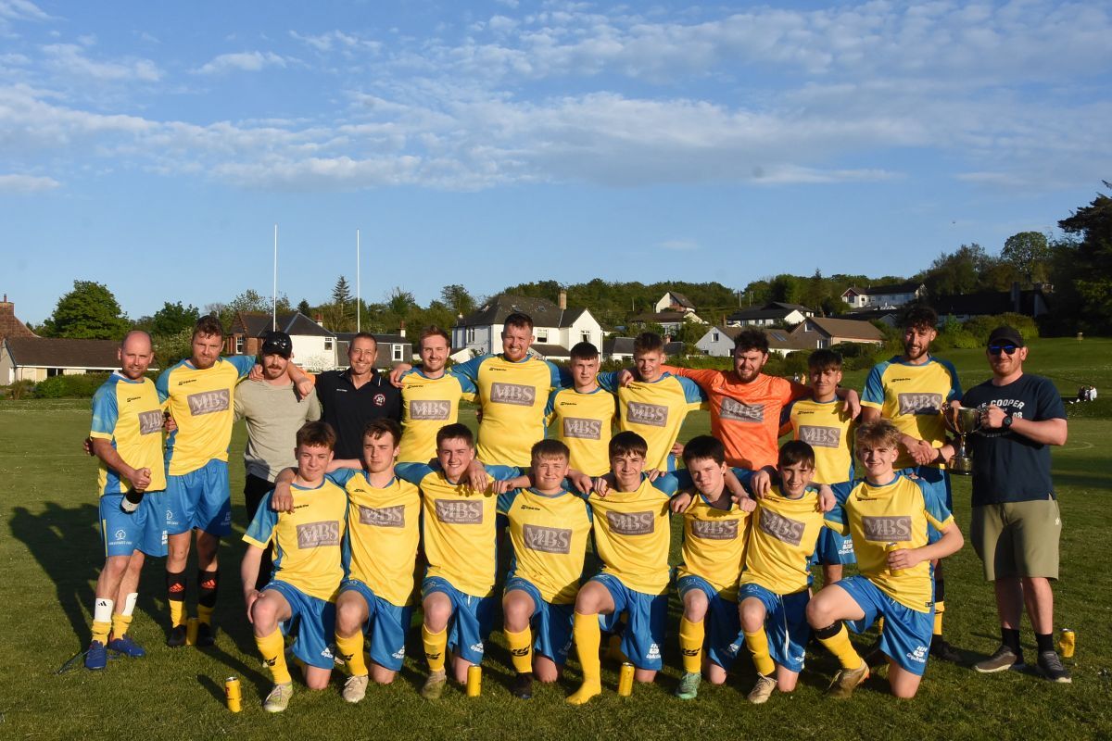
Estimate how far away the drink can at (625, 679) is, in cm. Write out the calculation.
Opposite edges: (628, 662), (624, 697)
Real size ≈ 19.1 cm
Size in the image = √((628 - 624)² + (697 - 662)²) = 35 px
Focal length ≈ 810 px
Depth = focal length · real size / size in the image = 810 · 19.1 / 35 = 442.0 cm
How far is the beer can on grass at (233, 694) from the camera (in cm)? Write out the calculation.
Opposite edges: (231, 676), (235, 713)
Real size ≈ 19.6 cm
Size in the image = √((235 - 231)² + (713 - 676)²) = 37 px
Depth = focal length · real size / size in the image = 810 · 19.6 / 37 = 429.1 cm
